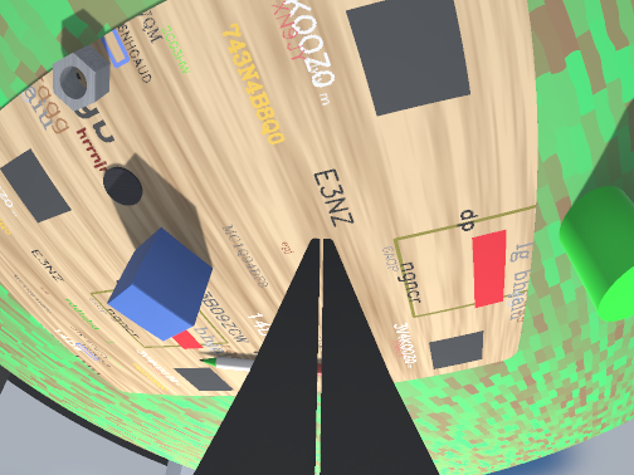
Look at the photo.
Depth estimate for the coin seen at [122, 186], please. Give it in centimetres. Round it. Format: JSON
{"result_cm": 19}
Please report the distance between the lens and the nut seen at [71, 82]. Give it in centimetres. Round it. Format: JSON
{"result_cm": 14}
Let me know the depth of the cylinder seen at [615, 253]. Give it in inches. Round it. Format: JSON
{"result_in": 6}
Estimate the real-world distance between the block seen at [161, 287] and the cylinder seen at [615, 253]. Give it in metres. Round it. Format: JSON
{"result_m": 0.24}
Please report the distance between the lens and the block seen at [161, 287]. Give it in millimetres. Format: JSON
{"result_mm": 188}
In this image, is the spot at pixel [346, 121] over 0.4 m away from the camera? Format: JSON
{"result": false}
